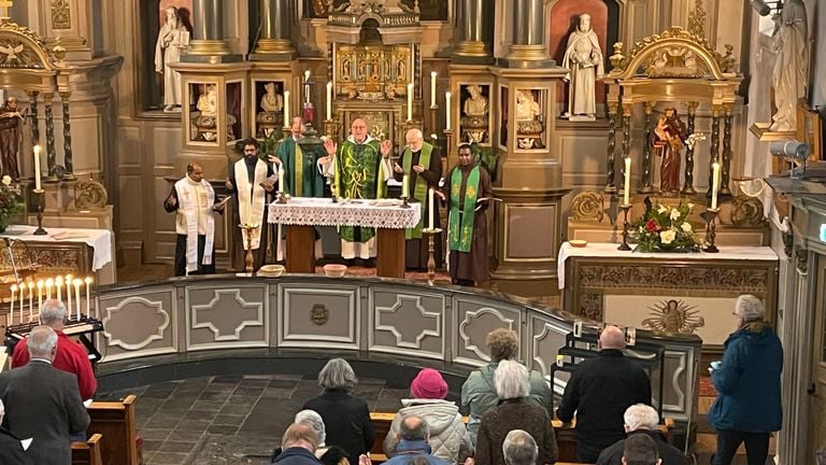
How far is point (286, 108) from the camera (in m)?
15.215
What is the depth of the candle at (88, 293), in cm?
1050.8
